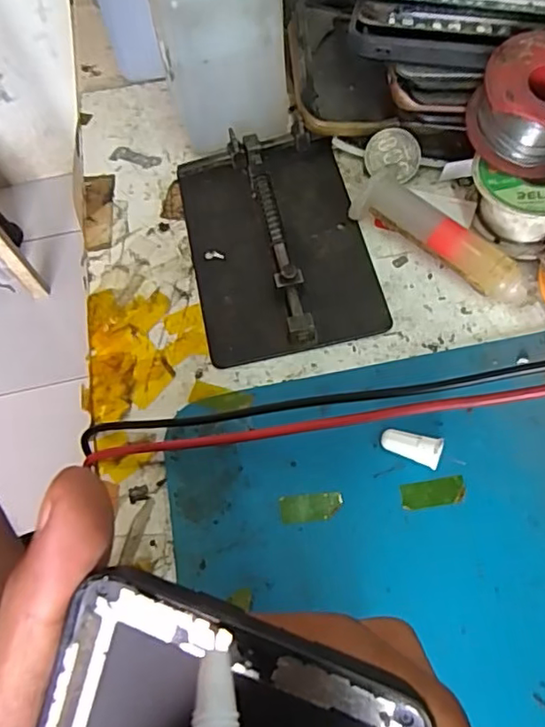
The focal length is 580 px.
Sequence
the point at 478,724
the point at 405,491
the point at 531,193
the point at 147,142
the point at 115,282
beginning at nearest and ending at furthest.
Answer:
the point at 478,724 < the point at 405,491 < the point at 531,193 < the point at 115,282 < the point at 147,142

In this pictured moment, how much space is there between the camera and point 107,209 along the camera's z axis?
293mm

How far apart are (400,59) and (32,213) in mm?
1560

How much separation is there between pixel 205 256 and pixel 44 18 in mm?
1262

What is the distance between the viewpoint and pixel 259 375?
0.246 meters

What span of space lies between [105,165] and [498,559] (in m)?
0.261

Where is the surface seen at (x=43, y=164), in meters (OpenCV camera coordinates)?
(-0.592, -0.517, 1.537)

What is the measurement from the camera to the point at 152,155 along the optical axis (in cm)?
30.8

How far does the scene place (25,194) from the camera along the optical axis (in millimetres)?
1606

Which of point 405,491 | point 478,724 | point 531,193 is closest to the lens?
point 478,724

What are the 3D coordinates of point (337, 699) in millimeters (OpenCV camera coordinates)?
(12, 63, 109)

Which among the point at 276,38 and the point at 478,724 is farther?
the point at 276,38

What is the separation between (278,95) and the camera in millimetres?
281

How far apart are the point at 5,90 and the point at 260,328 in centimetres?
140.0

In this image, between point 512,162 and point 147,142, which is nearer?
point 512,162

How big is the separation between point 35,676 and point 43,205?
1.681m

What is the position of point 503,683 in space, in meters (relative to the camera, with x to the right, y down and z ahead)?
(0.076, 0.105, 0.189)

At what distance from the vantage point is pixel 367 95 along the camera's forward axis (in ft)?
0.964

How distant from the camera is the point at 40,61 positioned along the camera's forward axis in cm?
132.0

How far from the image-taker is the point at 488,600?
19.9 centimetres

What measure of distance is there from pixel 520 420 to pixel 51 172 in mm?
1584

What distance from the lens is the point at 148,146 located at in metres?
0.312
